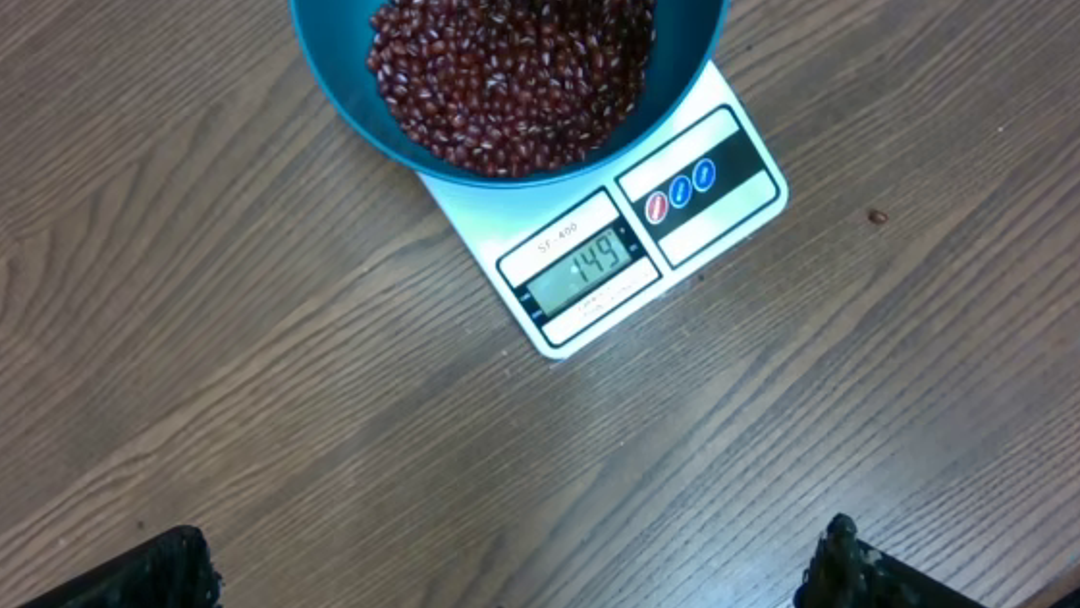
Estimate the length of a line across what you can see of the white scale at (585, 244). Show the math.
Real size ~ 15.5 cm
Edges: (486, 273), (742, 104)
Size in the image = sqrt((742 - 486)**2 + (273 - 104)**2) = 307 px
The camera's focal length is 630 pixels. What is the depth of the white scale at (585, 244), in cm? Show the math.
Distance from the camera = focal length * real size / size in the image = 630 * 15.5 / 307 = 31.8 cm
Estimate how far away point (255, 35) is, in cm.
34.1
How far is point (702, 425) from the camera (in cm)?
34.1
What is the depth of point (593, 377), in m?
0.342
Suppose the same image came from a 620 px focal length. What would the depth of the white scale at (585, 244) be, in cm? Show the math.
Distance from the camera = focal length * real size / size in the image = 620 * 15.5 / 307 = 31.3 cm
